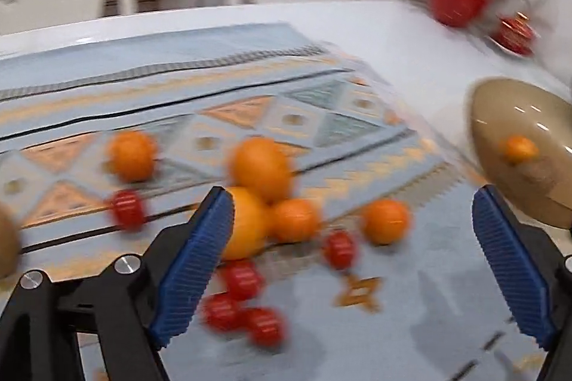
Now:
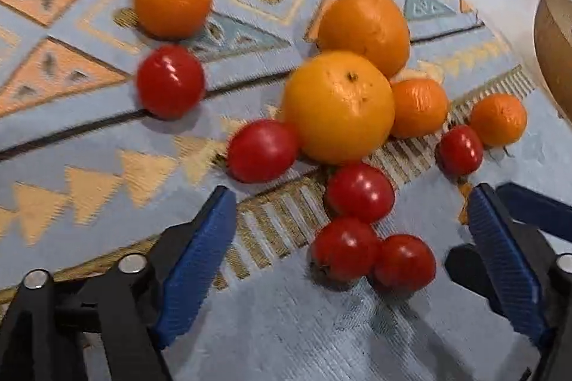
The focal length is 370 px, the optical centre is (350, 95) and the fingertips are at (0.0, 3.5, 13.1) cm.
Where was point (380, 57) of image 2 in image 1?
[262, 190]
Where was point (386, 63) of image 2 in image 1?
[268, 193]
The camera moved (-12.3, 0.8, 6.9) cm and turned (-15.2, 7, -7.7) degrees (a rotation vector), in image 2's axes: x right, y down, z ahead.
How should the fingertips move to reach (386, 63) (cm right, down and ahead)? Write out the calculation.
Same point in image 1: (268, 193)
Lens distortion: small
With the camera's turn undone = (268, 193) rotated by (15.2, -7, 7.7) degrees = (216, 80)
Parallax in x = 216 - 386 = -170 px
Pixels from centre = 216 - 350 = -134 px
Depth = (focal length × move right - pixels from centre × move ahead) / parallax = (370 × (-12.3) - (-134) × 6.9) / (-170) = (-4551 - (-924.6)) / (-170) = -3626.4 / (-170) = 21.3 cm
Right of the camera = (x - centre x) × depth / focal length = (386 - 350) × 21.3 / 370 = 2.1 cm
Down from the camera = (y - centre y) × depth / focal length = (63 - 95) × 21.3 / 370 = -1.8 cm
Offset = (right, down, depth) - fingertips = (2.1, -1.8, 21.3) - (0.0, 3.5, 13.1) = (2.1, -5.3, 8.2) cm
Is that point where the fingertips would close? no
